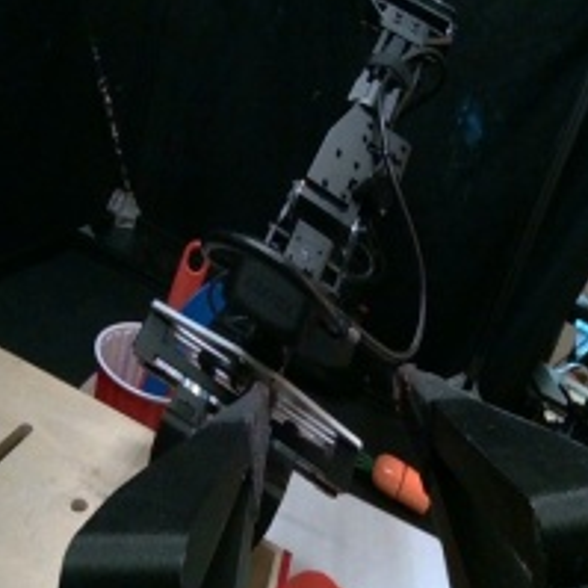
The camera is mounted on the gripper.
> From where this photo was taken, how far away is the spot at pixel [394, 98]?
approximately 39.5 centimeters
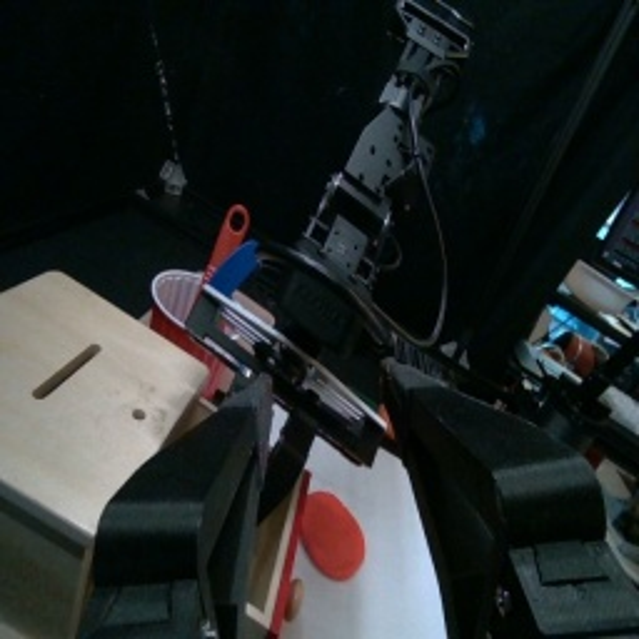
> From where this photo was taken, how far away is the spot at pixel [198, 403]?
approximately 30.8 centimeters
